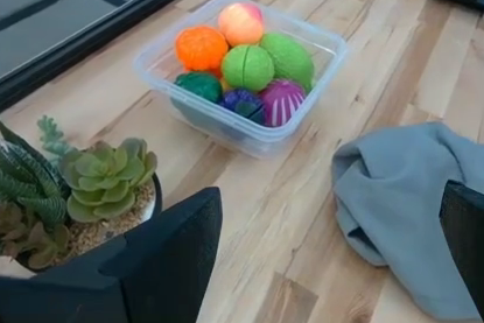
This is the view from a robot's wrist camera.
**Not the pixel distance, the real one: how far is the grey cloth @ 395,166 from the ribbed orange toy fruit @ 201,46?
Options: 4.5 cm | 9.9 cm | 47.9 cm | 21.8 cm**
21.8 cm

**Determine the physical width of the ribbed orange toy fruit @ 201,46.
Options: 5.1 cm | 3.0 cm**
5.1 cm

